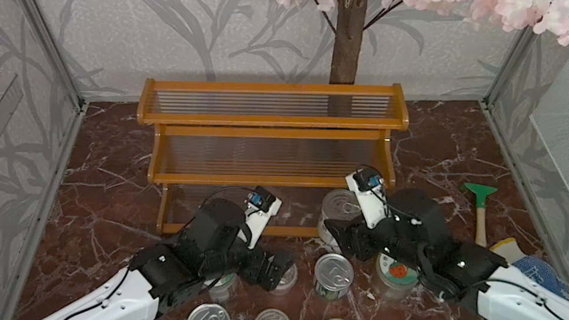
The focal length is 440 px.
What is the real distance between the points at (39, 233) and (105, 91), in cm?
43.4
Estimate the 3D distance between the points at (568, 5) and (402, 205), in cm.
30.7
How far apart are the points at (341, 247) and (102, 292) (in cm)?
37.9
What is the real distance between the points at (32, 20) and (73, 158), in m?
0.34
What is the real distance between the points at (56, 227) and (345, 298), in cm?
65.1
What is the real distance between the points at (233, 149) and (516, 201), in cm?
69.2
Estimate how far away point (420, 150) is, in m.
1.12
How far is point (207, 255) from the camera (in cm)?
59.0
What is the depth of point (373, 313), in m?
0.86
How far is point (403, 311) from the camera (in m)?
0.86
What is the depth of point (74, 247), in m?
0.95
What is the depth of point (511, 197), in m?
1.04
